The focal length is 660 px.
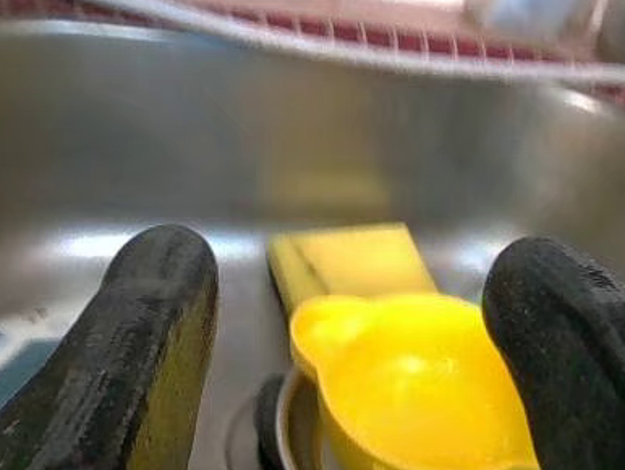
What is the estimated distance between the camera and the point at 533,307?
0.298 ft

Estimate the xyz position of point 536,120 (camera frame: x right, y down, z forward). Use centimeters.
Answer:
(13.7, -7.0, 39.8)

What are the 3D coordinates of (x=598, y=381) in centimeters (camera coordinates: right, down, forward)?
(3.1, 1.6, 7.2)

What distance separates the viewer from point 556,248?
0.097 meters

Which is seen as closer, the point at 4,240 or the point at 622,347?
the point at 622,347

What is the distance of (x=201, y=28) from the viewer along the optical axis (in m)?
0.328

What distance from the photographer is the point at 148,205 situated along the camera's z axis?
0.379 metres

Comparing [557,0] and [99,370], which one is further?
[557,0]

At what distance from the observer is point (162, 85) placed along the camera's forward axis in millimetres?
341

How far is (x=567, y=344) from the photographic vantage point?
0.080 meters

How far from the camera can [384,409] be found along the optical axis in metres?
0.321

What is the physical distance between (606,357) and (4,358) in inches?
8.90

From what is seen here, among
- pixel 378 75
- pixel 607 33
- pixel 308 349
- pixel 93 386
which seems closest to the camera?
pixel 93 386

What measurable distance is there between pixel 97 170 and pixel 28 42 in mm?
78

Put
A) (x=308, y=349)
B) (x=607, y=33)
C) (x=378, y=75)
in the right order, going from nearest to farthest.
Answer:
(x=308, y=349) < (x=378, y=75) < (x=607, y=33)

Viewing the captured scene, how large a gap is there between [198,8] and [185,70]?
3.3 cm

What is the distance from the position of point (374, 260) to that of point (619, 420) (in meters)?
0.344

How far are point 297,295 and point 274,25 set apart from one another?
0.502ft

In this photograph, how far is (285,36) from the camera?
340 millimetres

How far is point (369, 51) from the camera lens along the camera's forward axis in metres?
0.356

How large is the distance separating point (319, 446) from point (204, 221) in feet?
0.507

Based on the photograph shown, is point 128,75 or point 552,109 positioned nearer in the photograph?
point 128,75

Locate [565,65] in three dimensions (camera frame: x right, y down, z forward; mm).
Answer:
(153, -103, 393)
